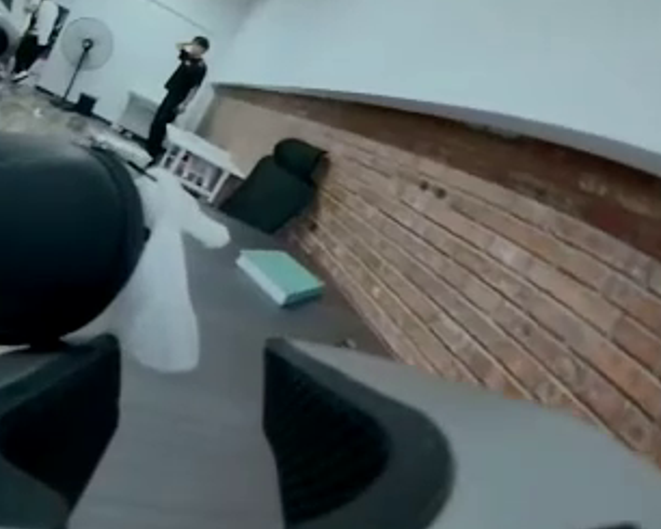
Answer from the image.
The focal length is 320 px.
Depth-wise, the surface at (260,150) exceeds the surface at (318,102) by 0.4 m.
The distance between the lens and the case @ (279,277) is 0.8 m.
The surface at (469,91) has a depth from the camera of 0.9 m.
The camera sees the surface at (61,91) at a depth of 2.9 m.
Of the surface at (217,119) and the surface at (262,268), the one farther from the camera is the surface at (217,119).
